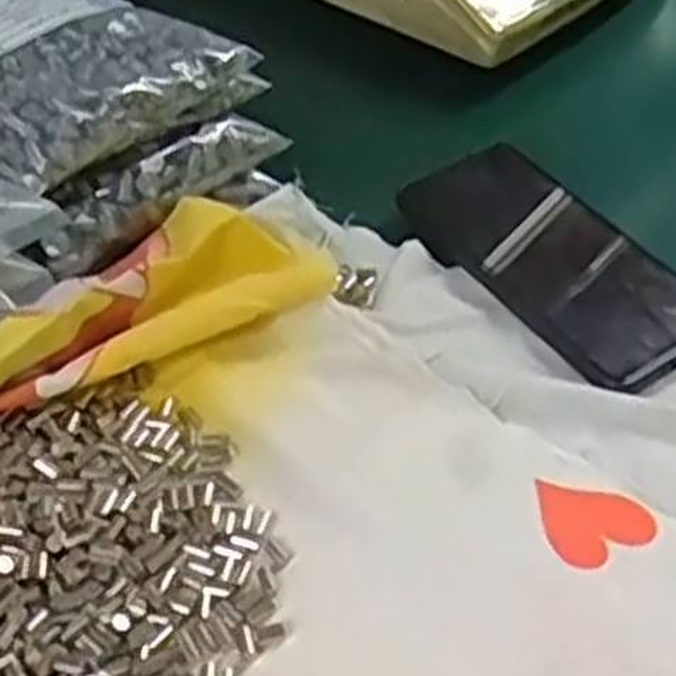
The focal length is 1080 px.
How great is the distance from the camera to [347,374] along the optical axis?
0.460m

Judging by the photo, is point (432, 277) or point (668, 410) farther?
point (432, 277)

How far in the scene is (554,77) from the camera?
63.3 centimetres

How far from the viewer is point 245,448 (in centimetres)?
43.8

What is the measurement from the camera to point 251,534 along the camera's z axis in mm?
409

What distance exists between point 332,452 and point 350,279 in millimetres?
112

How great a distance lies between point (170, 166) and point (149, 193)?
1.7 cm

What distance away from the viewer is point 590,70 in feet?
2.106

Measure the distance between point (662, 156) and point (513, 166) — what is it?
0.116 meters

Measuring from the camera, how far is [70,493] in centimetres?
41.2

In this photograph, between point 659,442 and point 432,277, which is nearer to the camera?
point 659,442

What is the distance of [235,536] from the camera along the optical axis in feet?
1.339

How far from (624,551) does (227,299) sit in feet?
0.623

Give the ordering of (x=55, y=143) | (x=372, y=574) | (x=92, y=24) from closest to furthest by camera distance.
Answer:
(x=372, y=574) < (x=55, y=143) < (x=92, y=24)

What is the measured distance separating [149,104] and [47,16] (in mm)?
67

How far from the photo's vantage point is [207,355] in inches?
18.47

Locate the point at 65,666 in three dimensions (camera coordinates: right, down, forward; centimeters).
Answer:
(-8.8, 10.6, 35.9)

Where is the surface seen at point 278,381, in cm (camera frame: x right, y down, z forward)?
(-2.5, 1.8, 46.0)

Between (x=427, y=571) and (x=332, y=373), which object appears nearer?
(x=427, y=571)

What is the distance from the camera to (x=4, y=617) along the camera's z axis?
1.210 ft

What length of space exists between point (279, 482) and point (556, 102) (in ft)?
1.037

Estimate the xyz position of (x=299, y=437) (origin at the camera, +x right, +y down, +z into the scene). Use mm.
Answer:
(-15, 40, 440)

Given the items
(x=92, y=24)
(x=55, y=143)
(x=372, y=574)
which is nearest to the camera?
(x=372, y=574)
